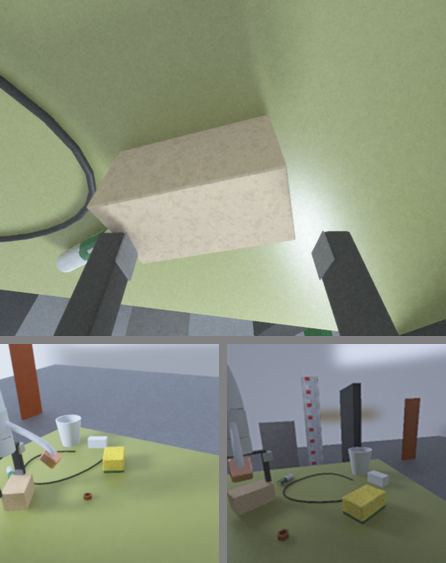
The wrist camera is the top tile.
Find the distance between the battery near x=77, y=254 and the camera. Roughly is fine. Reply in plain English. Along the camera's viewing axis, the battery near x=77, y=254 is 19cm out.
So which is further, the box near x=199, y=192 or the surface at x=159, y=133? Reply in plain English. Of the box near x=199, y=192 and the surface at x=159, y=133, the one with the larger depth is the surface at x=159, y=133.
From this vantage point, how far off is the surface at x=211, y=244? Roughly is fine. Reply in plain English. In camera coordinates, the surface at x=211, y=244 has a depth of 12cm.
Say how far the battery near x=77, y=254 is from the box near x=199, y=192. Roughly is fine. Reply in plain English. The box near x=199, y=192 lies at a distance from the battery near x=77, y=254 of about 15cm.
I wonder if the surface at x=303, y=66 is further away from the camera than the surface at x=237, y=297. nope
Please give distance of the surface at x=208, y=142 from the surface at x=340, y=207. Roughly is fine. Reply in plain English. Taking depth into account, the surface at x=208, y=142 and the surface at x=340, y=207 are 12cm apart.
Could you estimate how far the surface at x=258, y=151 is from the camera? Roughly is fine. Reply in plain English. From the lens, the surface at x=258, y=151 is about 10cm away.
